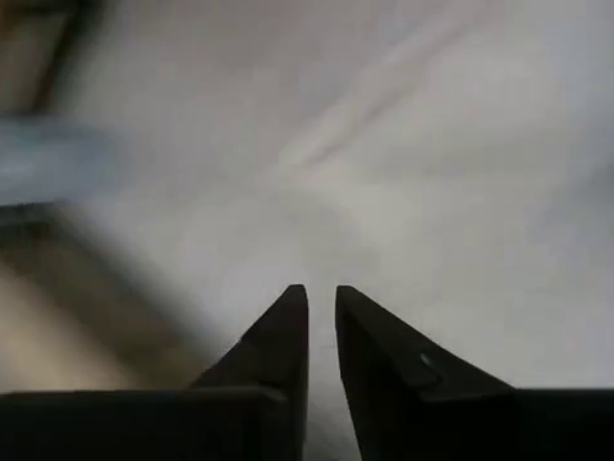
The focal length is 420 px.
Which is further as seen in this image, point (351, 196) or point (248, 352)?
point (351, 196)

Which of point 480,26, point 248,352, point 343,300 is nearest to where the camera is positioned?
point 248,352

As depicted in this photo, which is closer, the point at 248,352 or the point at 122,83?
the point at 248,352

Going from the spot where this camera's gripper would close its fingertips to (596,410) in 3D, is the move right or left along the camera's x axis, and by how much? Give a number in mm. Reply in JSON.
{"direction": "right", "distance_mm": 21}

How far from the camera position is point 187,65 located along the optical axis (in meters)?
0.301

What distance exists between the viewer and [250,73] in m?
0.292

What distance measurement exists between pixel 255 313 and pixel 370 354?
0.810 feet

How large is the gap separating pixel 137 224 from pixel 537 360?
0.989 ft

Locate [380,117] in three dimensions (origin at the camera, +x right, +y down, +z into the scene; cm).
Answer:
(4.8, -7.5, 27.7)

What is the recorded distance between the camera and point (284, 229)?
0.299 metres

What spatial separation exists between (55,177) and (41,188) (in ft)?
0.039

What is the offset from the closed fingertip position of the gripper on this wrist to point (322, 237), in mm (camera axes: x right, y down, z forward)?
(7, -15, 184)

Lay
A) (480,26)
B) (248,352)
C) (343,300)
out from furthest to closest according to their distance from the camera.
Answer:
(480,26), (343,300), (248,352)

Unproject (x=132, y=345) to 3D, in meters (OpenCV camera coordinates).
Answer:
(-0.145, 0.095, 0.333)

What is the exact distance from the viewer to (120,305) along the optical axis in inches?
13.08

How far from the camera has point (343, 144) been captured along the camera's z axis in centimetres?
28.4

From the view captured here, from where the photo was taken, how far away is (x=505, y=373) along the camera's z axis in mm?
278

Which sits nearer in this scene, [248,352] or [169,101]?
[248,352]

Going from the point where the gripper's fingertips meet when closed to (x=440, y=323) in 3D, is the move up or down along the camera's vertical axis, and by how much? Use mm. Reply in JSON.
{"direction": "down", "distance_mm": 42}

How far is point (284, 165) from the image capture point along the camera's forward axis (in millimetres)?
294

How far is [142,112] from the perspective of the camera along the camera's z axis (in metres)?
0.311

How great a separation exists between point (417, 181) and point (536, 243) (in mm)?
83

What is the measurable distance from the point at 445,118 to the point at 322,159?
0.271ft

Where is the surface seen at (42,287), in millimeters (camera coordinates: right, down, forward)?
(-231, 50, 346)

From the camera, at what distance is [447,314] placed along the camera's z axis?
0.282m

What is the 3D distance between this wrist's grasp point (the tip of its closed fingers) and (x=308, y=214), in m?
0.187

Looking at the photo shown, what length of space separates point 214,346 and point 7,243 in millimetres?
210
